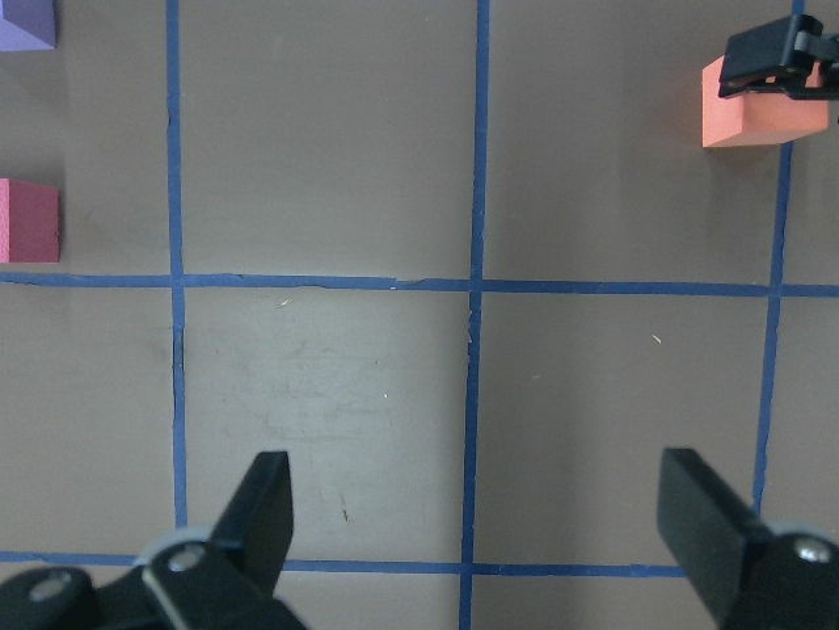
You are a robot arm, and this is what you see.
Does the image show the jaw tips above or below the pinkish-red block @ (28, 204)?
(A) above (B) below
(B)

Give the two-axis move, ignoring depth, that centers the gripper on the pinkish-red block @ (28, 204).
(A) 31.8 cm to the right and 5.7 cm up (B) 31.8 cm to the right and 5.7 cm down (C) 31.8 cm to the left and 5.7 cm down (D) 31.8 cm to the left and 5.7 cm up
(D)

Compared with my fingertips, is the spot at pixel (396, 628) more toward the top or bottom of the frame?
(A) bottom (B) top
(A)

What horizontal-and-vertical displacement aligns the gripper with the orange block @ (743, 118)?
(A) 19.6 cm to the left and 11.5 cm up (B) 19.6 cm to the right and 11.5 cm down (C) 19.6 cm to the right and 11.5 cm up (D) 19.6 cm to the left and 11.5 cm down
(C)

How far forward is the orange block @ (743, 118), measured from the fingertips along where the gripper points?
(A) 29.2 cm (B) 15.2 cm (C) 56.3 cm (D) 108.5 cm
(A)

